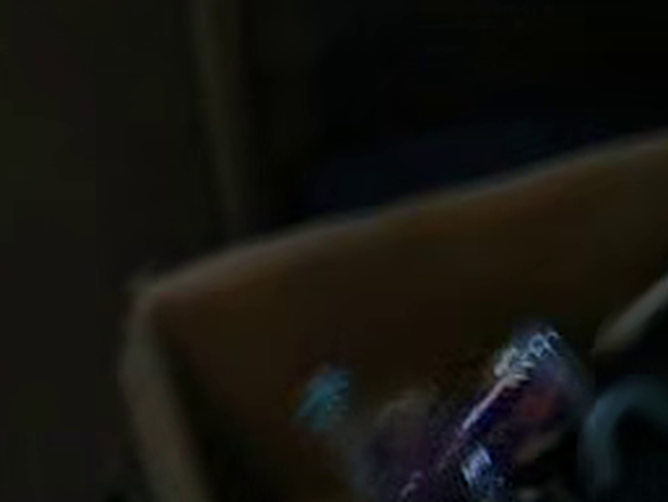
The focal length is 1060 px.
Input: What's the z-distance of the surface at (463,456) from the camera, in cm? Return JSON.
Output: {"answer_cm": 46.8}
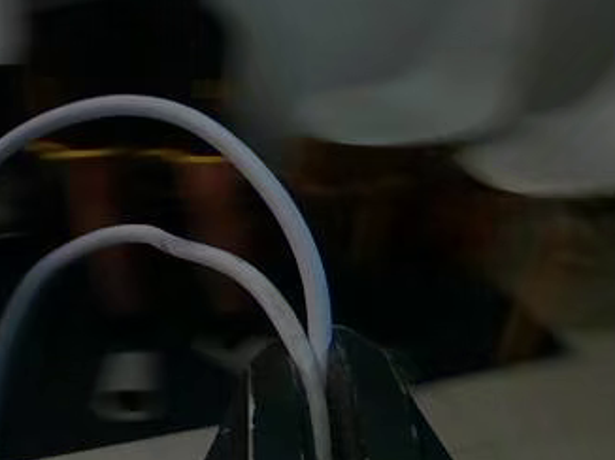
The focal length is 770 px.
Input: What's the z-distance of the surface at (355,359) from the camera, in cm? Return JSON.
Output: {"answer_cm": 9.0}
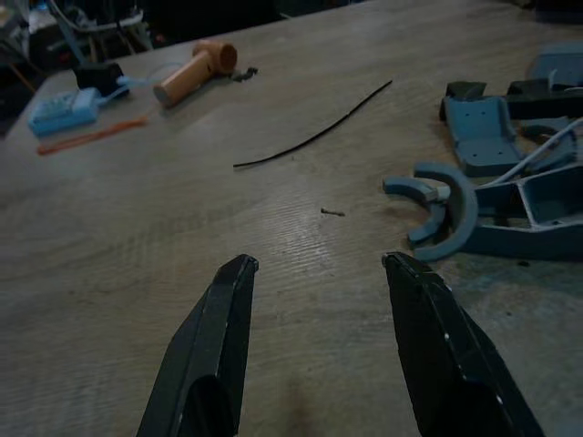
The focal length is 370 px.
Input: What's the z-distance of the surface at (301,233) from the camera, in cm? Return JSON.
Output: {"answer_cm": 24.7}
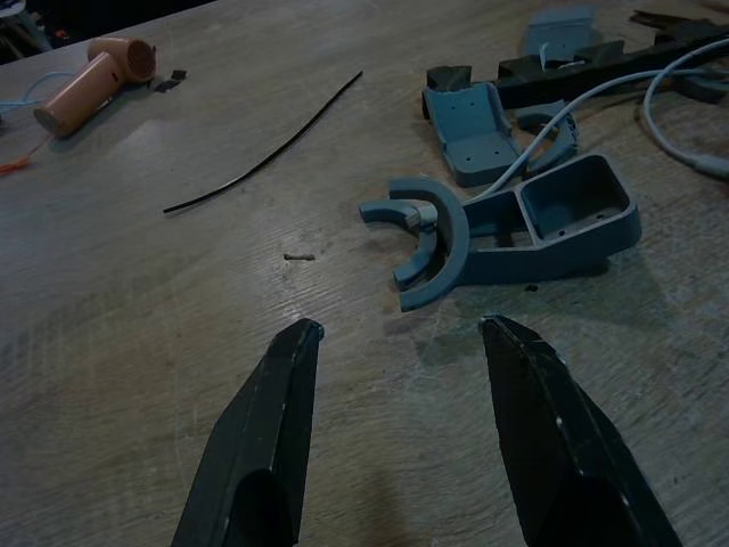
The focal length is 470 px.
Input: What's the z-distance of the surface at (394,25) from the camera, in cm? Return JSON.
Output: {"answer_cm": 42.0}
